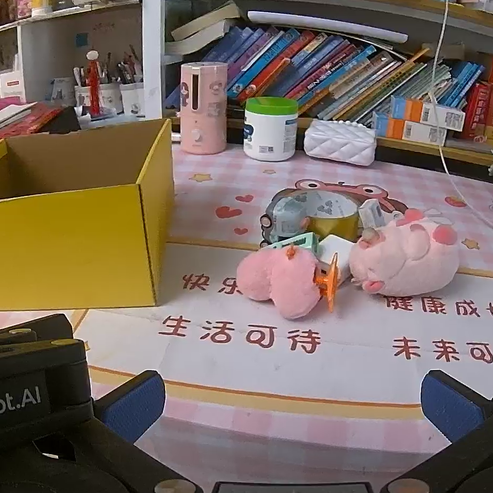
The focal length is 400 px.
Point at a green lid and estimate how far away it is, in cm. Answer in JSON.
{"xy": [262, 104], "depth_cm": 63.5}
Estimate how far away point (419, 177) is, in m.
0.673
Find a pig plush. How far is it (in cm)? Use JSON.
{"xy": [410, 255], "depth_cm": 35.1}
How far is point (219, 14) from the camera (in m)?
0.653
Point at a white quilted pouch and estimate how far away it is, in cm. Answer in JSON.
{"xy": [351, 142], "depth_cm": 64.9}
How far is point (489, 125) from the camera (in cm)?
77.3
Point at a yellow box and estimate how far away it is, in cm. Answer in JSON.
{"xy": [49, 222], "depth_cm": 28.0}
